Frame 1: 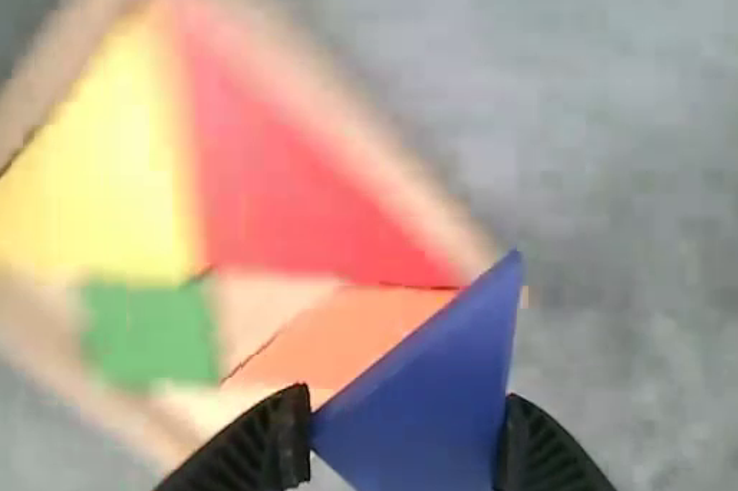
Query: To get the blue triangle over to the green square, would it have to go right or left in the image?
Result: Left.
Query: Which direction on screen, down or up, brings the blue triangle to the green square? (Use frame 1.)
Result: Up.
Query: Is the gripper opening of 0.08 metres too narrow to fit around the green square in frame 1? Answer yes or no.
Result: No.
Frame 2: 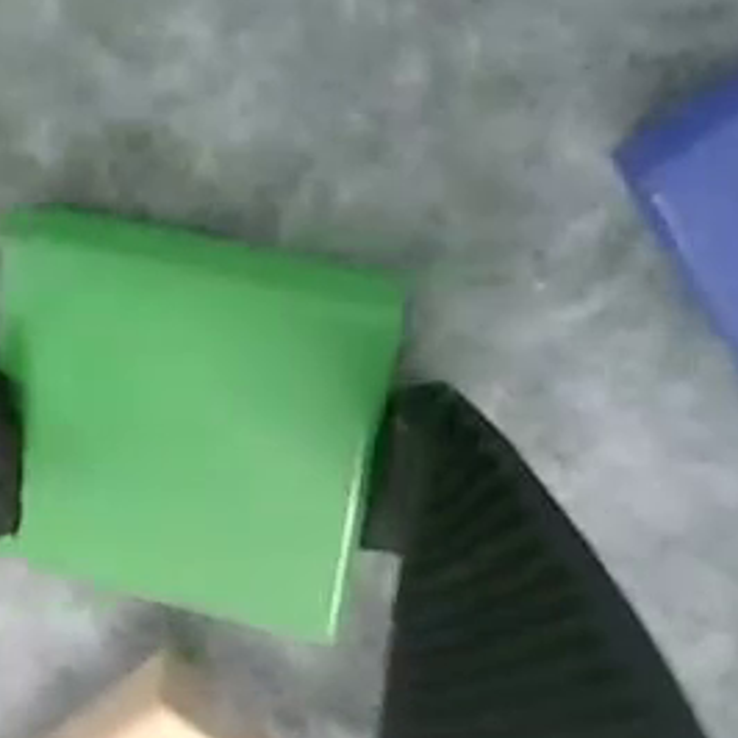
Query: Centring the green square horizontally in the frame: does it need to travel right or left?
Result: Right.
